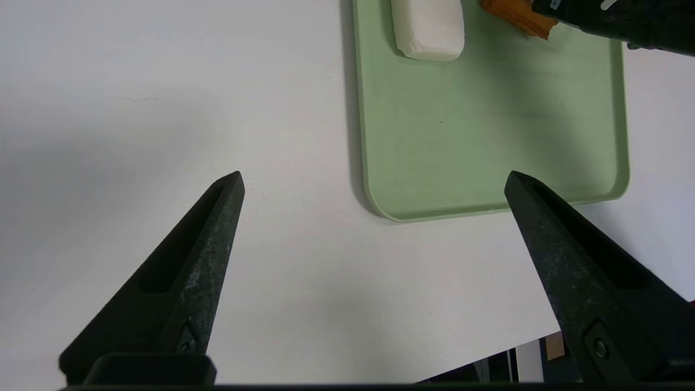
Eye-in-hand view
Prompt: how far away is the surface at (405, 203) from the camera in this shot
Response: 30.1 cm

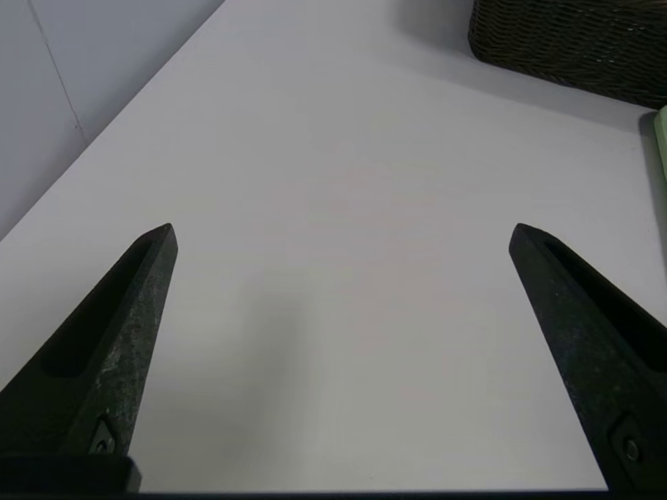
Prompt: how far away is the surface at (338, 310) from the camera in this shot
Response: 26.9 cm

